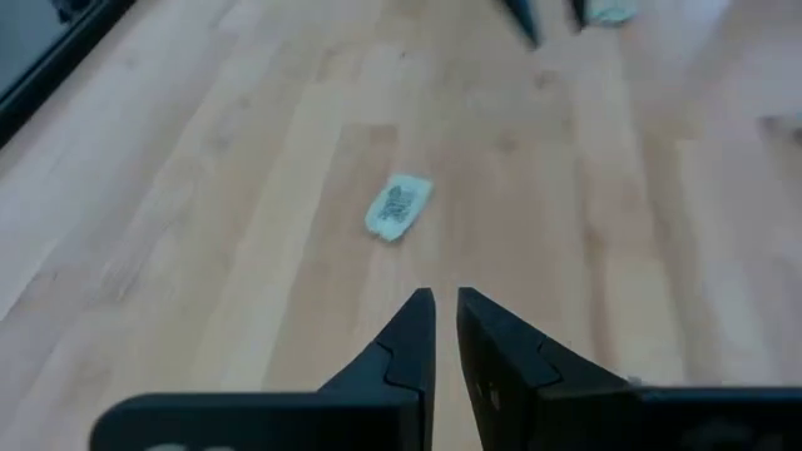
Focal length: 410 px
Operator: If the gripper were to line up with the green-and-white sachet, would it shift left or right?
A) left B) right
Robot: A
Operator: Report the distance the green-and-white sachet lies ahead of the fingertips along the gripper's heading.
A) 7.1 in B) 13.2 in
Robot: A
